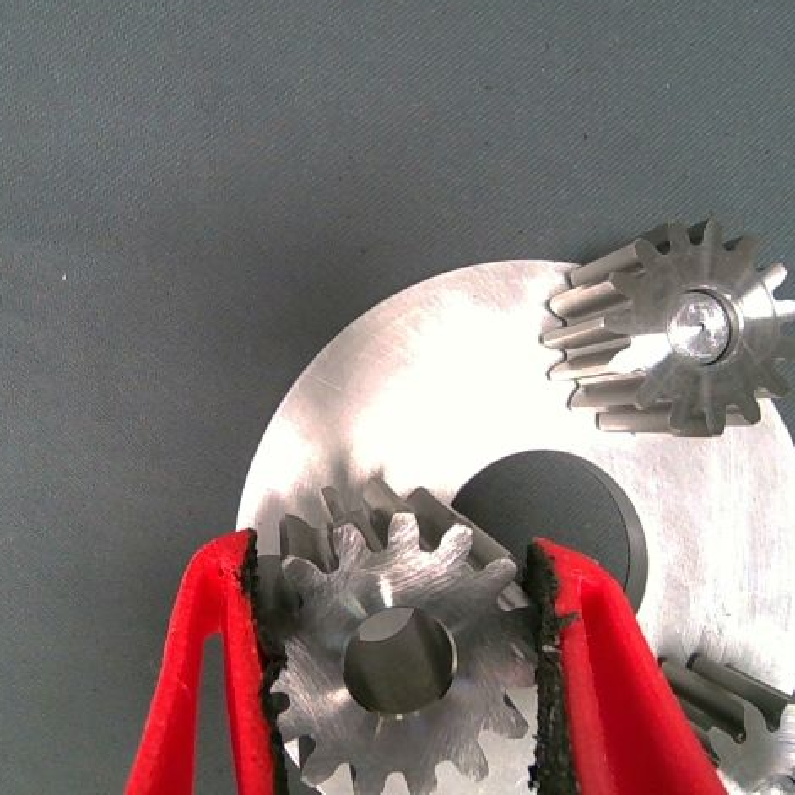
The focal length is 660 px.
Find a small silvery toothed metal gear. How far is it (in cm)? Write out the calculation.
Pixel: (674, 343)
Opposite edges: (670, 225), (670, 431)
Apparent span = 431 − 225 = 206 px
Real span ≈ 3.9 cm
Depth = focal length × real span / apparent span = 660 × 3.9 / 206 = 12.5 cm
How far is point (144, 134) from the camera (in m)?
0.143
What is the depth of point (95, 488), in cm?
13.7
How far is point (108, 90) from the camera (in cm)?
14.2
